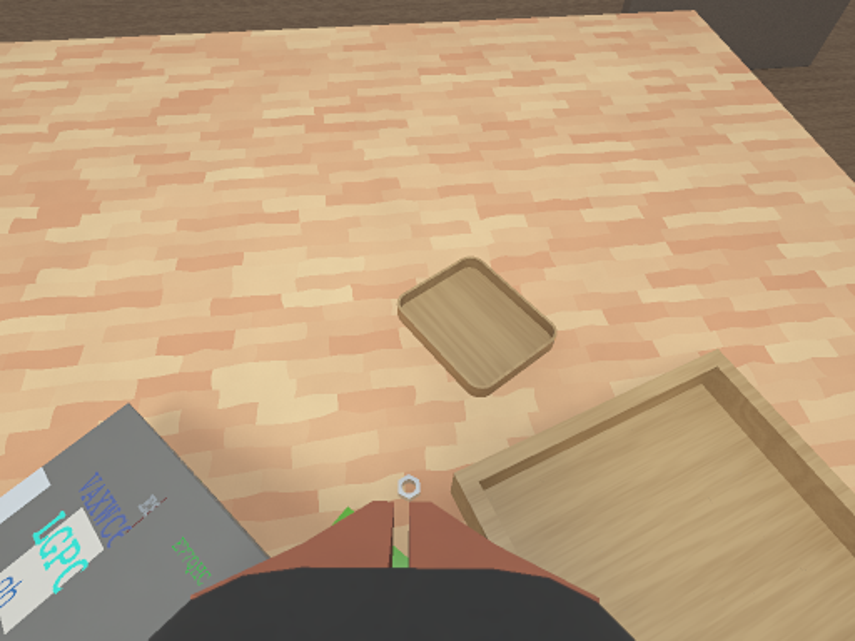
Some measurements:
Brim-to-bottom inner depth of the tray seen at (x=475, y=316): 0.8 cm
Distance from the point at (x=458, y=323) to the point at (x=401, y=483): 9.5 cm
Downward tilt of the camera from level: 54°
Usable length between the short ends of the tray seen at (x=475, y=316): 7.0 cm
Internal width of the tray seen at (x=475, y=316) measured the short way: 5.7 cm
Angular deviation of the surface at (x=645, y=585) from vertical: 90°
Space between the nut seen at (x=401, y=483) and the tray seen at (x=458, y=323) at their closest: 5.2 cm
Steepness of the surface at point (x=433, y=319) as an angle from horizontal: 0°
